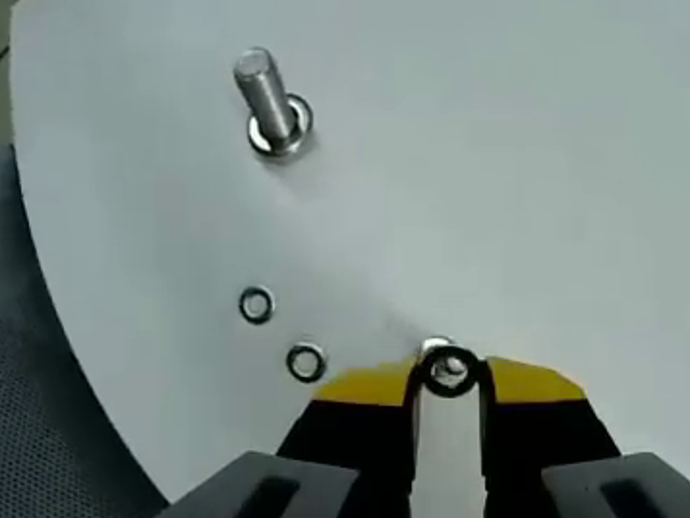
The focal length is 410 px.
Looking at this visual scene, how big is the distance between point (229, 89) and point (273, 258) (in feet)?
0.36

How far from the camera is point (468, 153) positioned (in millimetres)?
206

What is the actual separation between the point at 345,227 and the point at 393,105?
0.249 feet

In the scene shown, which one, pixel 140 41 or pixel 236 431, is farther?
pixel 140 41

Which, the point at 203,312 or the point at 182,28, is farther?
the point at 182,28

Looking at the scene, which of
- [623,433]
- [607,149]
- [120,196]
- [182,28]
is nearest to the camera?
[623,433]

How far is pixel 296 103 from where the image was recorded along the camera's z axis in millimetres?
206

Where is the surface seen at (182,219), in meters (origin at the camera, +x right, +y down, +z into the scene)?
(-0.091, -0.018, 0.215)

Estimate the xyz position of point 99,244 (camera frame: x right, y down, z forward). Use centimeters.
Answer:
(-15.2, -0.1, 21.8)

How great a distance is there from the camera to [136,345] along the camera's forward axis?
0.665 ft

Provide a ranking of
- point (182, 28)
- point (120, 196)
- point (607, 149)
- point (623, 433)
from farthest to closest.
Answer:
1. point (182, 28)
2. point (120, 196)
3. point (607, 149)
4. point (623, 433)

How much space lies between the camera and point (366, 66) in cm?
22.6

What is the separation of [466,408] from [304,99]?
0.614 feet

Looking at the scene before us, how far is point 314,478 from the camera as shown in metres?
0.06

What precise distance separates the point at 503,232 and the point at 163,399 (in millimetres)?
199

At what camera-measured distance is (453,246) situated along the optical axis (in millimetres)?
196

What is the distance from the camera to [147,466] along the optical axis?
18.7 cm

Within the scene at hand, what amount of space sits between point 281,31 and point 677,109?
281mm

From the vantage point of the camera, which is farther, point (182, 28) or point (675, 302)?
point (182, 28)

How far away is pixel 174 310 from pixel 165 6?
0.23m

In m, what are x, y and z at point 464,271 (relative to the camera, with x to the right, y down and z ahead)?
(0.058, 0.007, 0.193)

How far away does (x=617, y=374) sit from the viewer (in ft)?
0.56

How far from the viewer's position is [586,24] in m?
0.22
